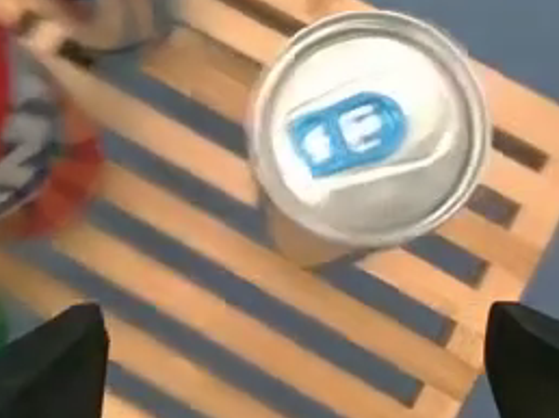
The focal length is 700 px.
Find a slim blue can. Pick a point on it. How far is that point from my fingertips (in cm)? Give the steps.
Where the fingertips would meet: pixel (297, 339), depth ≈ 11.0 cm
Slim blue can: pixel (367, 139), depth ≈ 13.5 cm
Ahead = object depth − fingertip depth = 13.5 − 11.0 = 2.5 cm
Right of the fingertips ≈ 1.6 cm
Down from the fingertips ≈ -3.4 cm
Straight-line distance = √(ahead² + right² + down²) = √(2.5² + 1.6² + (-3.4)²) = 4.5 cm
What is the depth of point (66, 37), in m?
0.286
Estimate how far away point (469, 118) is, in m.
0.135
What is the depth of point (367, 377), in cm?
28.5
